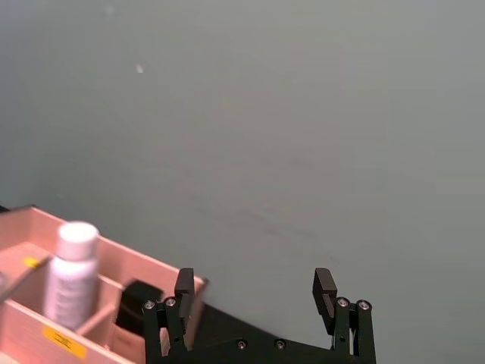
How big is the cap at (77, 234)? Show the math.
Real size ≈ 3.9 cm
Endpoints: (76, 260), (79, 221)
Apparent size = sqrt((79 - 76)^2 + (260 - 221)^2) = 39 px
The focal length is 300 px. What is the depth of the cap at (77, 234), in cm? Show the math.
Distance from the camera = focal length * real size / apparent size = 300 * 3.9 / 39 = 30.0 cm
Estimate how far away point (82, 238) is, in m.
0.281
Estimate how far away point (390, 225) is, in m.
0.434
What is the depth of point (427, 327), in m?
0.442
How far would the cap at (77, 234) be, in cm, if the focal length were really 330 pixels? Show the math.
Distance from the camera = focal length * real size / apparent size = 330 * 3.9 / 39 = 33.0 cm
